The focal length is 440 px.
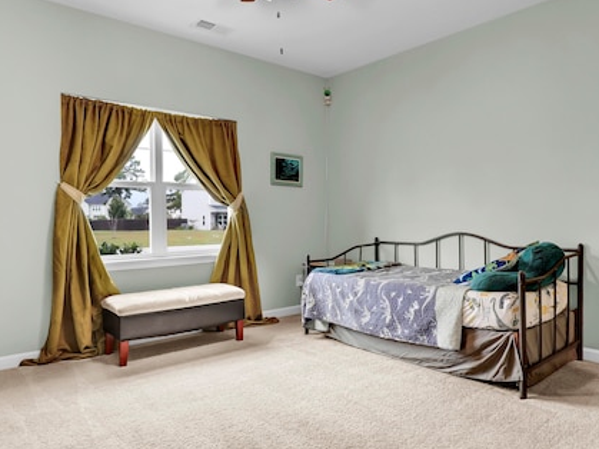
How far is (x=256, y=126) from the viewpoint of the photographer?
4.51m

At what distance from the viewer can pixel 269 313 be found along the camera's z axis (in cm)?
457

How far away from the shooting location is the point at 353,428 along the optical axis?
218 cm

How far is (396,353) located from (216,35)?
308 cm

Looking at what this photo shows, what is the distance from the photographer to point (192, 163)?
406cm

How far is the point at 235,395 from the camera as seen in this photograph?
2.62 m

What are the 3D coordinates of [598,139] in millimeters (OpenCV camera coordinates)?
(2084, -593, 3006)

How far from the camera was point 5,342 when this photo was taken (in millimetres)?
3181

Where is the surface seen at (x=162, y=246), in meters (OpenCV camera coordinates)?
(-1.24, 0.20, 4.03)

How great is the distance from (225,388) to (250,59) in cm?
319

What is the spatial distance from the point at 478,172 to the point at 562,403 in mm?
1951

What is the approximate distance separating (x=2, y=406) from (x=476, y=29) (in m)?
4.30

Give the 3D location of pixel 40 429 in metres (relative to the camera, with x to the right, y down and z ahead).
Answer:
(-1.28, 1.02, 2.23)

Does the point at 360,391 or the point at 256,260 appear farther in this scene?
the point at 256,260

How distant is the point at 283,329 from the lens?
13.6ft

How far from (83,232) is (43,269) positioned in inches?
15.1

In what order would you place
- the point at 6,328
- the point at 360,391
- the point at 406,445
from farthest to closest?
the point at 6,328
the point at 360,391
the point at 406,445

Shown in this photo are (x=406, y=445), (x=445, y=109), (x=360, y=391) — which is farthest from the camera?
(x=445, y=109)

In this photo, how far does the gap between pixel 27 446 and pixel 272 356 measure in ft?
5.39

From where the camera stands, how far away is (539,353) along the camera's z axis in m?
2.67

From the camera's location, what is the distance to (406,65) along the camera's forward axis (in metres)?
4.25

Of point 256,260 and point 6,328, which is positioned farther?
point 256,260

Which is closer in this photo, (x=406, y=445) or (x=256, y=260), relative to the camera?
(x=406, y=445)
